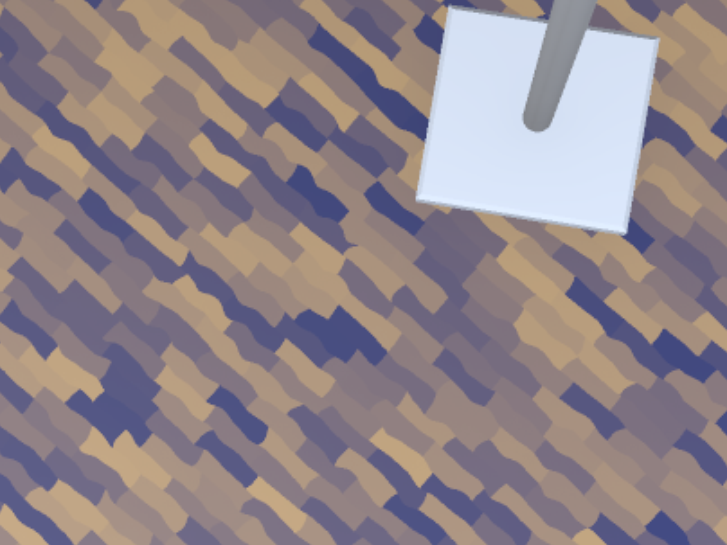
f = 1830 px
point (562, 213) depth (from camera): 745 millimeters
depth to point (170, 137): 770 millimeters
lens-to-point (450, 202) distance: 749 millimeters
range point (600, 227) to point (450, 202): 61 millimeters
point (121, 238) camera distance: 767 millimeters
